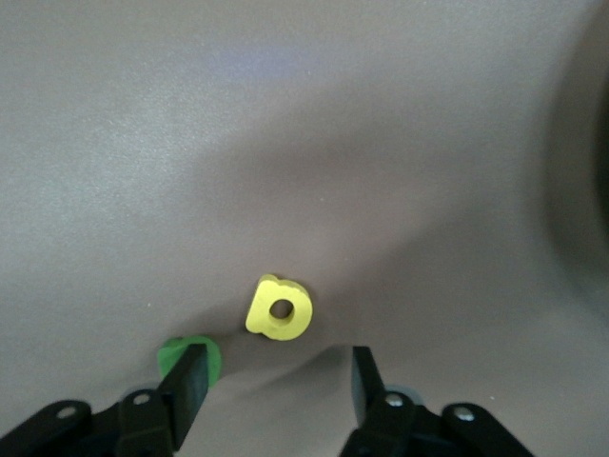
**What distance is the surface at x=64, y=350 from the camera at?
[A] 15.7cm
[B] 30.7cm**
A

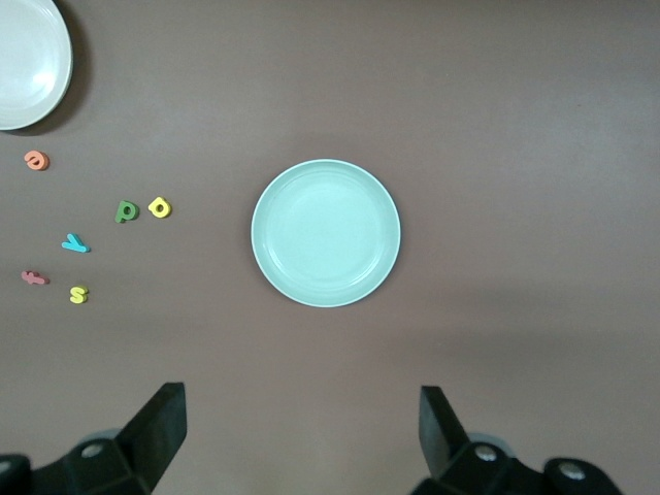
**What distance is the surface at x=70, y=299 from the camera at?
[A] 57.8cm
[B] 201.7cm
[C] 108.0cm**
A

